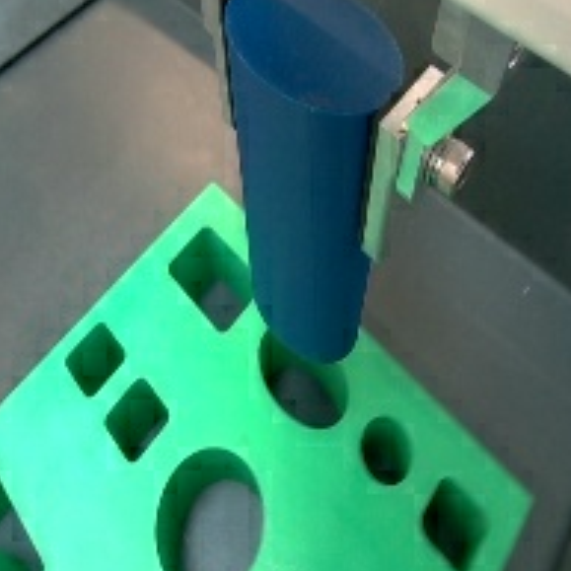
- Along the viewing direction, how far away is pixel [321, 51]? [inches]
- Roughly 4.7 in.
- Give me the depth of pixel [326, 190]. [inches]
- Roughly 5.0 in.
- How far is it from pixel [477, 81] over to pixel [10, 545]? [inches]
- Roughly 12.0 in.
